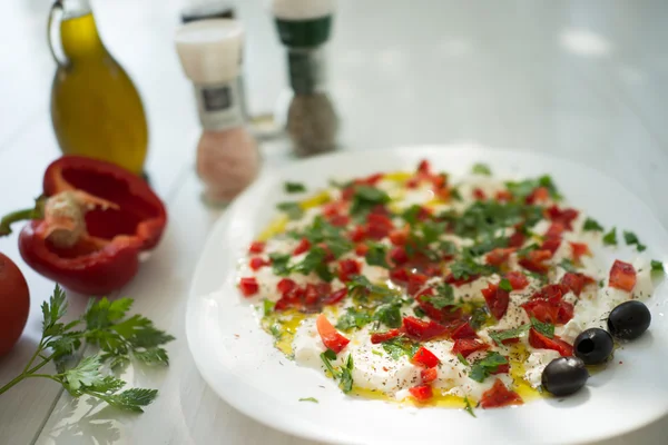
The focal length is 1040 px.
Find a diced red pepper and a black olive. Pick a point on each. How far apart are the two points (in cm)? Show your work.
Diced red pepper: at (423, 329), depth ≈ 51.9 cm
Black olive: at (565, 376), depth ≈ 46.4 cm
Difference across the image ≈ 6.0 cm
Depth difference = 51.9 - 46.4 = 5.5 cm
Total distance = √(difference across the image² + depth difference²) = √(6.0² + 5.5²) = 8.1 cm
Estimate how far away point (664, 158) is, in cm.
71.4
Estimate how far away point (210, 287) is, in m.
0.559
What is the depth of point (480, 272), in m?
0.558
